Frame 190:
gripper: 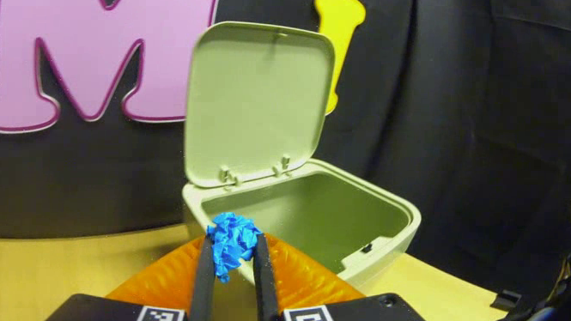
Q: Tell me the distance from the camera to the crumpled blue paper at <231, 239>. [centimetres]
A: Somewhere near 14.0 centimeters.
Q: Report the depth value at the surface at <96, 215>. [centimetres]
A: 42.4 centimeters, roughly.
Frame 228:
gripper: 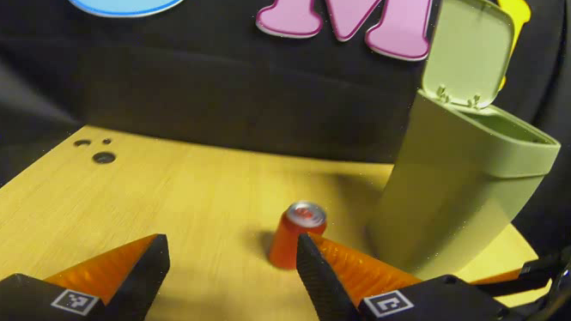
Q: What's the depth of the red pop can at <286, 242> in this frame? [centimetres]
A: I'd estimate 34.9 centimeters.
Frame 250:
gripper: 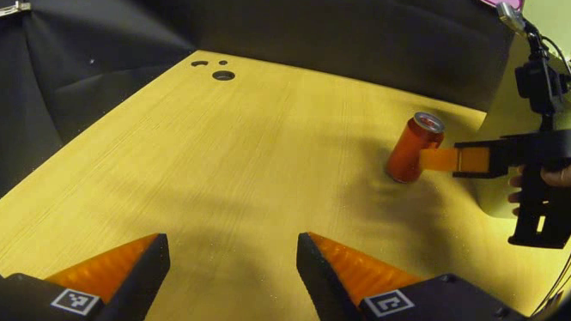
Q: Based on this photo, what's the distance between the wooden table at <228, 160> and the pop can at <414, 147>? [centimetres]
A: I'd say 27.7 centimeters.
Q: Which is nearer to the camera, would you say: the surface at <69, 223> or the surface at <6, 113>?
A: Looks like the surface at <69, 223>.
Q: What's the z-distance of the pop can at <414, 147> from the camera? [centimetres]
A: It's about 37.5 centimeters away.
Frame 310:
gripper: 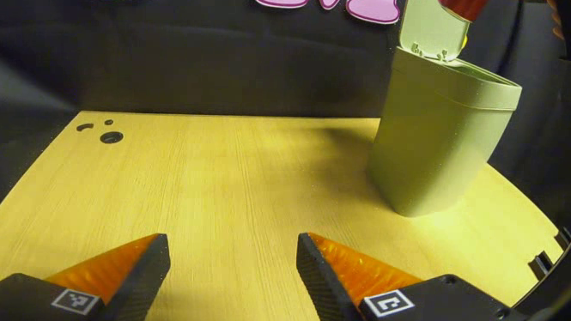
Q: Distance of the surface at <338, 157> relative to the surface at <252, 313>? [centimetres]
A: Straight line: 43.5 centimeters.
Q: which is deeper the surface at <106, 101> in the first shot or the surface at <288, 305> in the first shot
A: It's the surface at <106, 101> in the first shot.
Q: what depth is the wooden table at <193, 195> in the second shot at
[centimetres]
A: It's about 49.6 centimeters away.
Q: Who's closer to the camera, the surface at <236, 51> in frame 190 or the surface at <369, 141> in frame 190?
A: The surface at <236, 51> in frame 190, by the look of it.
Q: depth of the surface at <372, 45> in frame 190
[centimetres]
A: Approximately 58.2 centimeters.
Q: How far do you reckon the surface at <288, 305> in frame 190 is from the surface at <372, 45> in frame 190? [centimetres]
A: Around 64.9 centimeters, point to point.
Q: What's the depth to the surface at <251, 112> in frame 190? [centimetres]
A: 27.9 centimeters, roughly.
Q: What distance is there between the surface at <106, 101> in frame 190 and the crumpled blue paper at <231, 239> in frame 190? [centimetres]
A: It comes to 31.3 centimeters.
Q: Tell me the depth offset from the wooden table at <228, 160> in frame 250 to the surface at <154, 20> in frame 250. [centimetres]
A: It's 16.8 centimeters farther away.
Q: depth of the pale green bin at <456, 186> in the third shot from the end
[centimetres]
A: The depth is 27.2 centimeters.
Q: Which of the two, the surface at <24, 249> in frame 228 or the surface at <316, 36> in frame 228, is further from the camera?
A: Probably the surface at <316, 36> in frame 228.
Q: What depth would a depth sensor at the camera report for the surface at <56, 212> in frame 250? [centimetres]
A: Close to 25.7 centimeters.
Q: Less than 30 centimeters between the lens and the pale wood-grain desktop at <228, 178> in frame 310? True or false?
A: False
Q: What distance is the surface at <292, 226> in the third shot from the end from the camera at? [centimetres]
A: The camera is 33.7 centimeters from the surface at <292, 226> in the third shot from the end.
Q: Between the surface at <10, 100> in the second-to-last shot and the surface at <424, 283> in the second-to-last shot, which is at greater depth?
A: The surface at <10, 100> in the second-to-last shot is further.
